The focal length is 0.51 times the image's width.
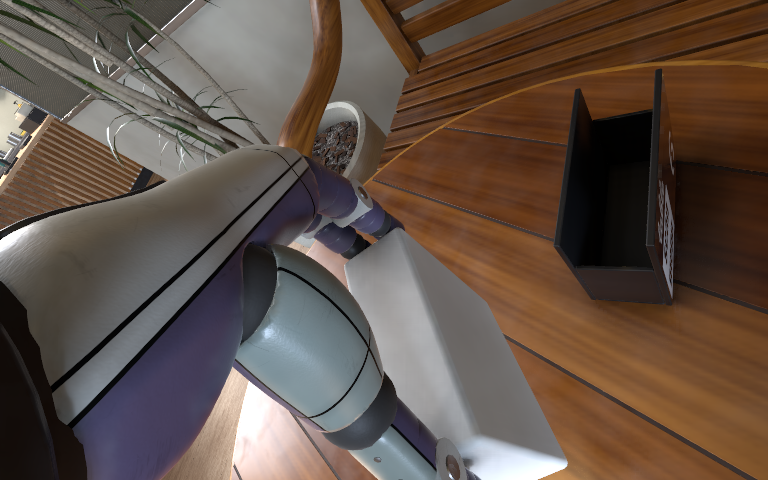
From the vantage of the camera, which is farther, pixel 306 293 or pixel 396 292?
pixel 396 292

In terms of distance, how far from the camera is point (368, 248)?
0.192 meters

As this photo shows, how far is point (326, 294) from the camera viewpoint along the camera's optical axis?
0.286 feet

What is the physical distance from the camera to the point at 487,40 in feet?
3.321

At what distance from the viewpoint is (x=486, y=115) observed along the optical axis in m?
0.471

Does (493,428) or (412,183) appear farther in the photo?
(412,183)

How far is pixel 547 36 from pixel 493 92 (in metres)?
0.164

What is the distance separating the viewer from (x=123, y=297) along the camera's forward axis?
5.6 cm

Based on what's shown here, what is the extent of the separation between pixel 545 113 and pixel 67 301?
44.7 cm

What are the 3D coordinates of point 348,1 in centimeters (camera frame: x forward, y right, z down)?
(119.4, -10.6, -71.4)

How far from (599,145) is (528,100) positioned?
14.1cm

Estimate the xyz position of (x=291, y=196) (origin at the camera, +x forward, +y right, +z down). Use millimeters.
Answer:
(107, -25, -12)

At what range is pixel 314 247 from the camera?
0.560 metres

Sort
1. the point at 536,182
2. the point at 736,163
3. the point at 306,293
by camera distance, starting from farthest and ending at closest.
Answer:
the point at 536,182, the point at 736,163, the point at 306,293

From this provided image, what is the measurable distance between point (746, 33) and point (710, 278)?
614mm

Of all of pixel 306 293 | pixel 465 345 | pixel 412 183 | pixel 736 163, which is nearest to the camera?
pixel 306 293

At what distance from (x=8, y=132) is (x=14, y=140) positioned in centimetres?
52.2

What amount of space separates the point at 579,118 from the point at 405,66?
100.7 centimetres

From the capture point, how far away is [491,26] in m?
1.147

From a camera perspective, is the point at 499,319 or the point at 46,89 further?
the point at 46,89

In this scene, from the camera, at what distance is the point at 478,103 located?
930 millimetres

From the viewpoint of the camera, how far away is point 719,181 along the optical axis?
0.969ft

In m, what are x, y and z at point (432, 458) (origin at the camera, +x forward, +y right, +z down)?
(0.110, 0.013, 0.060)
